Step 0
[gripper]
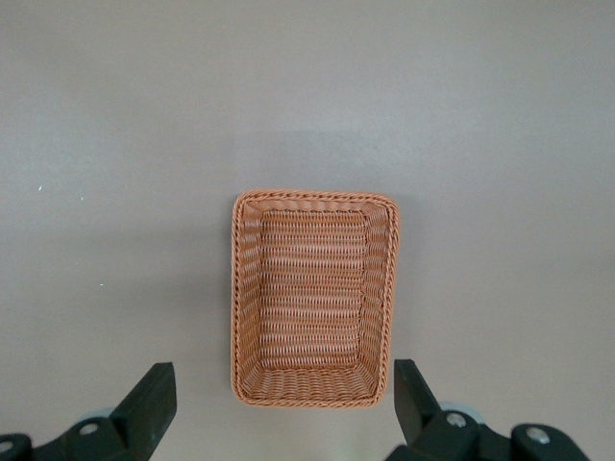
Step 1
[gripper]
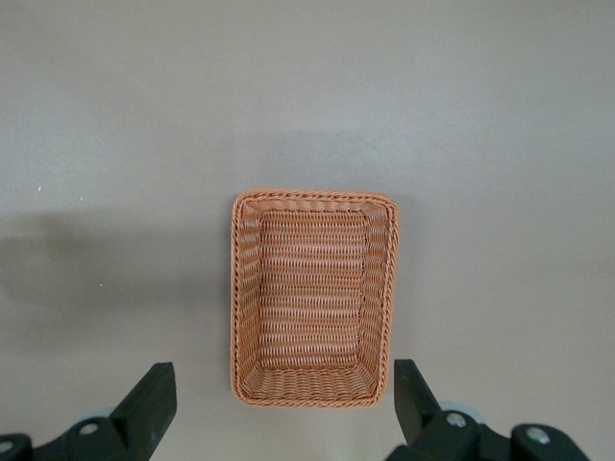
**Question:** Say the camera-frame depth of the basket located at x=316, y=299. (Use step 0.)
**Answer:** around 61.1 centimetres

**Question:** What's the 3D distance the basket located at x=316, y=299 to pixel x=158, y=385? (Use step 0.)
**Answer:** around 48.7 centimetres

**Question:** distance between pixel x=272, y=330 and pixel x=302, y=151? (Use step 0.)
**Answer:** around 29.5 centimetres

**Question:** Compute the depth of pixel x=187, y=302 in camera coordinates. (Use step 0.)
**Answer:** around 61.0 centimetres

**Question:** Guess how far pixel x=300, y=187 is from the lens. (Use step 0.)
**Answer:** around 58.7 centimetres

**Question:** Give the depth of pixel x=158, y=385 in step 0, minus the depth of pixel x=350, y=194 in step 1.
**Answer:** -41.2 centimetres

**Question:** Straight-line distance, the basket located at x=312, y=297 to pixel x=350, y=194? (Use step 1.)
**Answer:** around 18.5 centimetres

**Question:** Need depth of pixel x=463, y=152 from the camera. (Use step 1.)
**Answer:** around 58.1 centimetres

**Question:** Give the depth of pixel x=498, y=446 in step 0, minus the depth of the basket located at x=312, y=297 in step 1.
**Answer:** -51.1 centimetres

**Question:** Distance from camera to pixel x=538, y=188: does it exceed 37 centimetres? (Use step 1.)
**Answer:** yes

